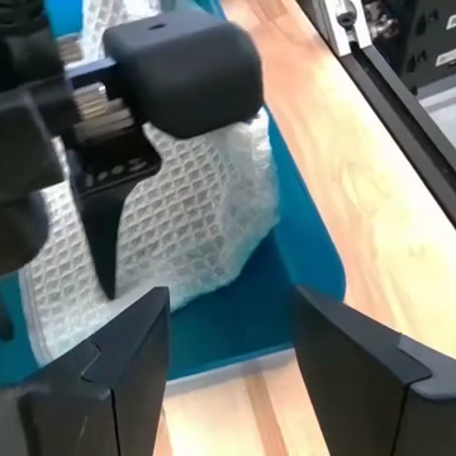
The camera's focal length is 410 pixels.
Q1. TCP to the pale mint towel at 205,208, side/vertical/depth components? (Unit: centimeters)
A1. 0.3 cm left / 0.1 cm up / 8.6 cm forward

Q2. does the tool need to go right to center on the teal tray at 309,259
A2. Yes

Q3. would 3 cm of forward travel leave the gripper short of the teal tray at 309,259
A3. Yes

